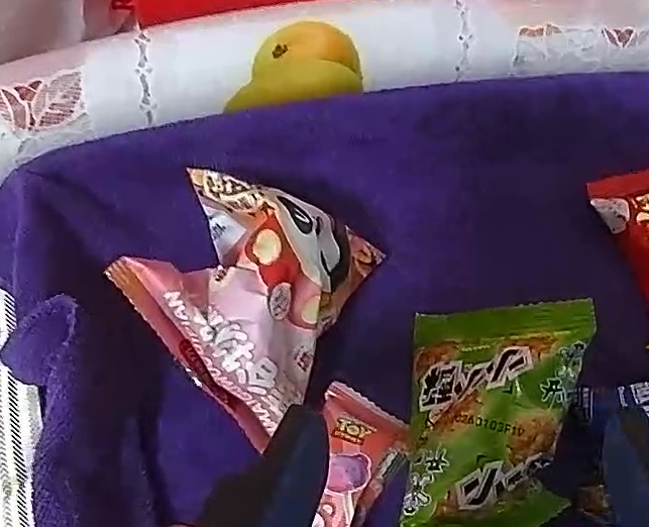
Q1. Please determine whether the green snack packet at pixel (493, 419) is closer to the camera than the purple cloth at pixel (477, 167).
1: Yes
2: No
A1. 1

Q2. Which is the more faraway one, the spot at (88, 514) or the spot at (387, 456)?
1: the spot at (88, 514)
2: the spot at (387, 456)
A2. 2

Q3. Report the depth difference of the spot at (576, 165) with respect to the spot at (233, 339).
1: 15.9 centimetres
2: 29.3 centimetres
3: 8.6 centimetres
A3. 3

Q4. Between the spot at (182, 62) and the spot at (376, 229), what's closest to the camera?
1: the spot at (376, 229)
2: the spot at (182, 62)
A4. 2

Q5. Estimate the distance between the camera and the spot at (8, 388).
1: 37.2 centimetres
2: 21.6 centimetres
3: 7.2 centimetres
4: 12.5 centimetres
A5. 2

Q6. Between the purple cloth at pixel (477, 167) and the green snack packet at pixel (493, 419), how far is it?
1: 4.8 centimetres
2: 12.4 centimetres
3: 7.7 centimetres
A6. 2

